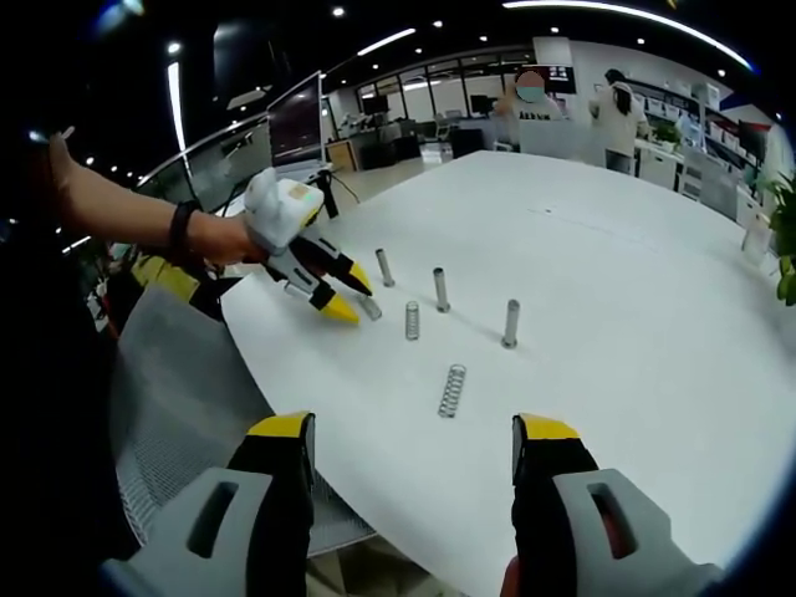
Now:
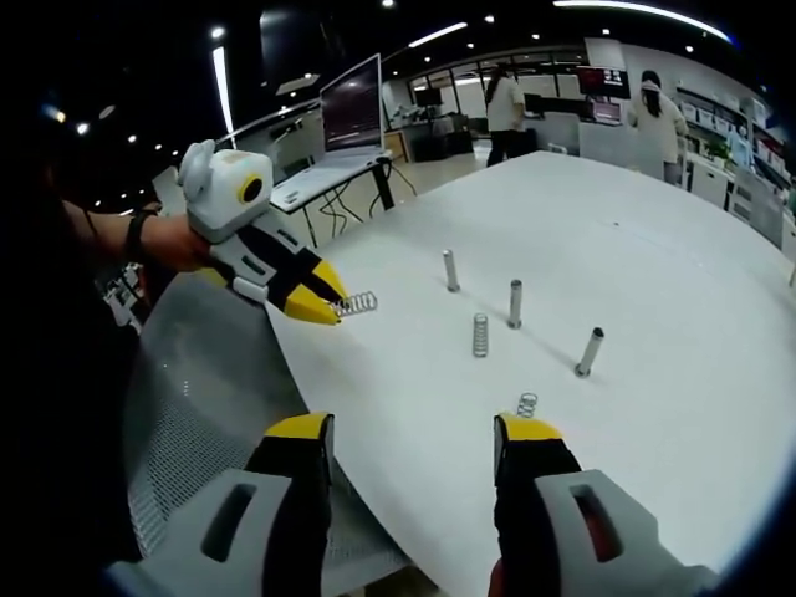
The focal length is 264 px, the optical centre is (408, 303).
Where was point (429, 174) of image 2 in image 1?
[376, 181]
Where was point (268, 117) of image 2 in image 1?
[218, 133]
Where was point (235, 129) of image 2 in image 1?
[188, 147]
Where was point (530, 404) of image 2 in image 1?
[459, 375]
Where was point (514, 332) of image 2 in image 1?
[443, 315]
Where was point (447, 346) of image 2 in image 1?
[383, 333]
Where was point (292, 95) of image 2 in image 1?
[243, 109]
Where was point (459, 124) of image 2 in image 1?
[406, 130]
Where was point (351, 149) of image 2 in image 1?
[294, 164]
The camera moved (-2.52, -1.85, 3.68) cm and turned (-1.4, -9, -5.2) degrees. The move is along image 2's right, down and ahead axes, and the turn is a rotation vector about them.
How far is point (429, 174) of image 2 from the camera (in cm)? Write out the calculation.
In image 1: (376, 181)
Lens distortion: too large to triangulate
Depth ≈ 366.3 cm
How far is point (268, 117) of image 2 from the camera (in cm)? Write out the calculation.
In image 1: (218, 133)
Lens distortion: too large to triangulate
Depth ≈ 399.4 cm
